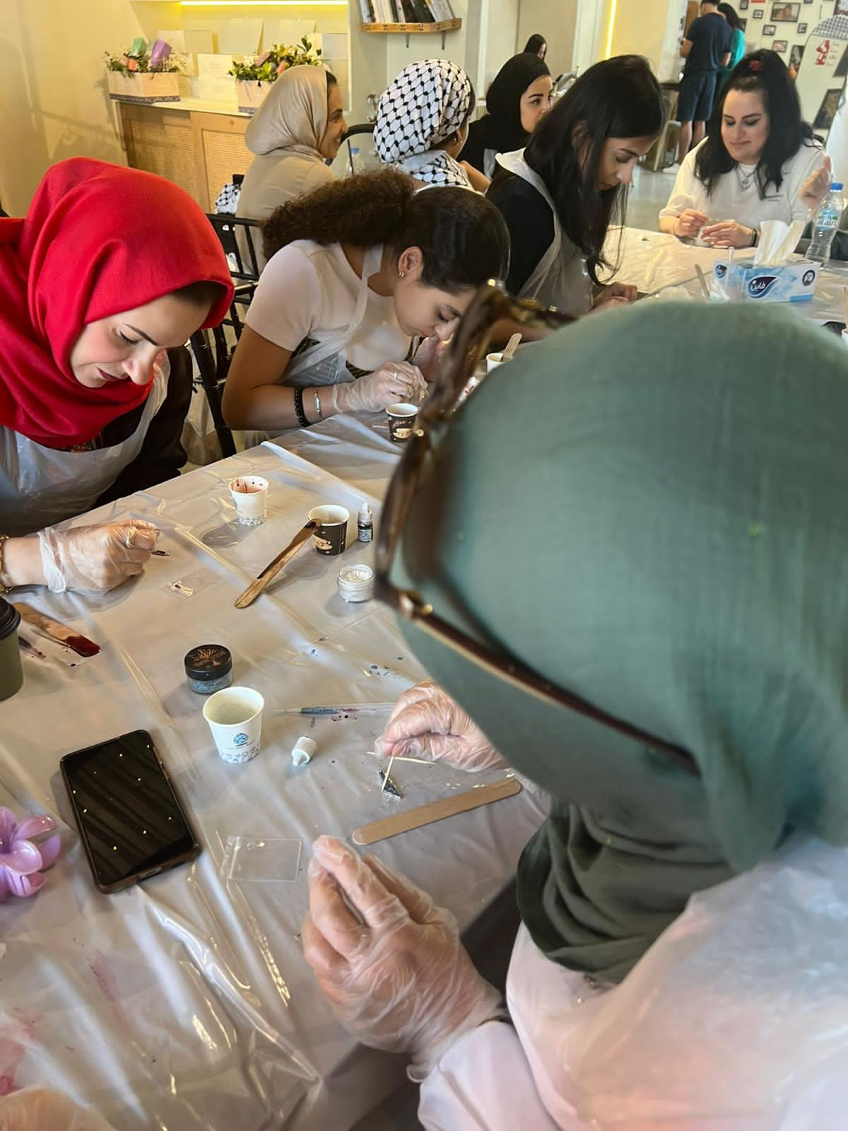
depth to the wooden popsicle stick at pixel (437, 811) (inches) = 29.6
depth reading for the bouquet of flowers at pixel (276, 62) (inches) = 136.1
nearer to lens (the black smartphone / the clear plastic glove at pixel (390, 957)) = clear plastic glove
